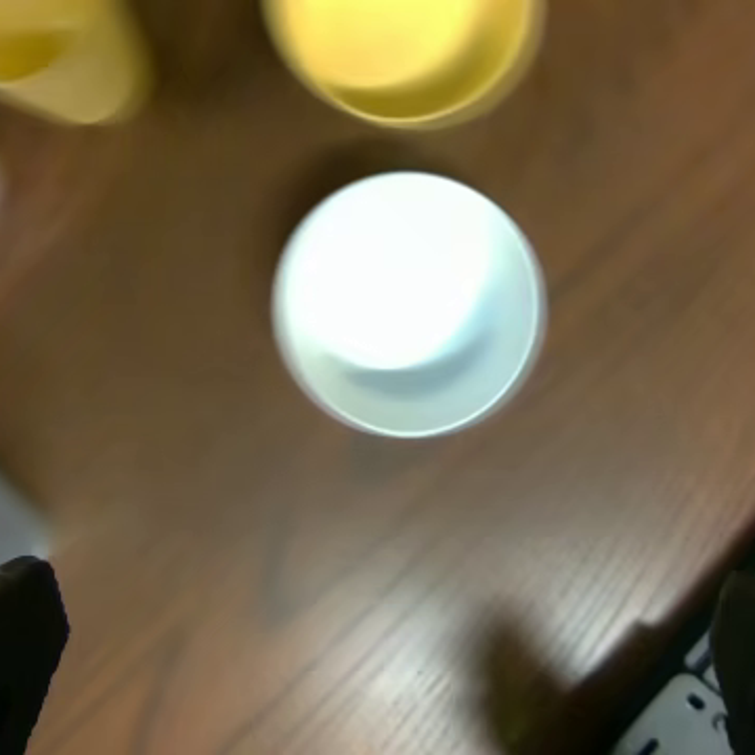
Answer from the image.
Q1. fingertips—the white bowl at (410, 300) distance, in m?
A1. 0.267 m

Q2. fingertips—the yellow bowl at (410, 61) distance, in m?
A2. 0.320 m

